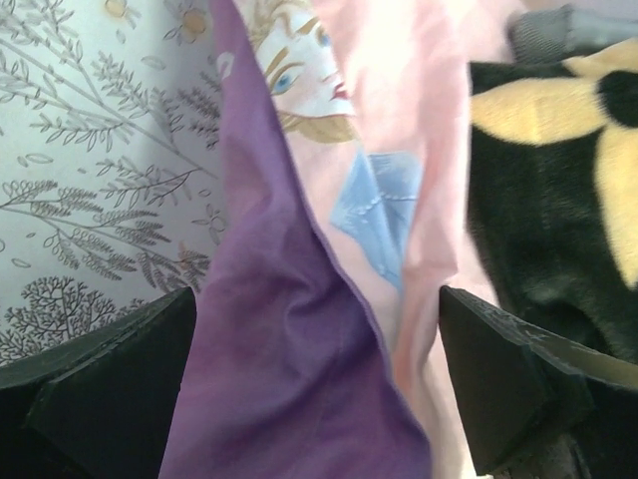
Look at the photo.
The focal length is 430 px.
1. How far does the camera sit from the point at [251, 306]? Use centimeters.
15.9 centimeters
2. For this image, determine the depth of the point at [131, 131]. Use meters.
0.207 meters
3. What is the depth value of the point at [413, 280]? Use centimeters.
15.9 centimeters
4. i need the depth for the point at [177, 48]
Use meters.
0.229 meters
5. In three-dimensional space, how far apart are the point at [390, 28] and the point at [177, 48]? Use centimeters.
11.6 centimeters
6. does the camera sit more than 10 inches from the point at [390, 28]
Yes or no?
No
